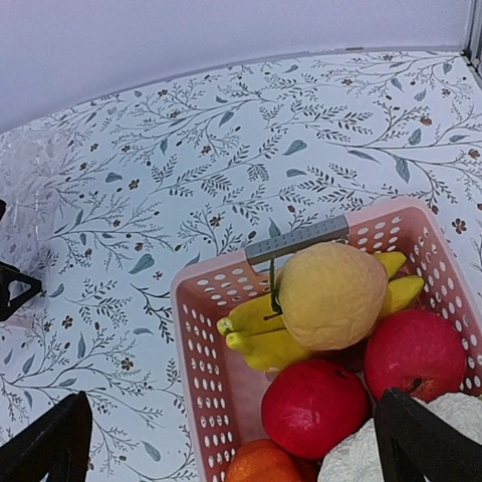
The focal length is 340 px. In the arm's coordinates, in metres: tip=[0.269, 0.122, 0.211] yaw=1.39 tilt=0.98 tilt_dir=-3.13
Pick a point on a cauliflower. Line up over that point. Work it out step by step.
Cauliflower: at (352, 461)
Going straight down, the gripper lands at: (288, 411)
Error right in the image ≈ 0.039 m
Error up in the image ≈ -0.034 m
Image right, in the arm's axes = (cos(yaw), sin(yaw)) = (cos(1.39), sin(1.39)) = (0.180, 0.984)
Image up, in the arm's axes = (-sin(yaw), cos(yaw)) = (-0.984, 0.180)
Move = error right × image right + error up × image up = 0.039 × (0.180, 0.984) + (-0.034) × (-0.984, 0.180) = (0.040, 0.032) m
New position = tip + move = (0.269, 0.122) + (0.040, 0.032) = (0.309, 0.154) m
Distance to move = √(0.040² + 0.032²) = 0.051 m
Lined up already (within 0.02 m)? 0.051 ≥ 0.02, so no
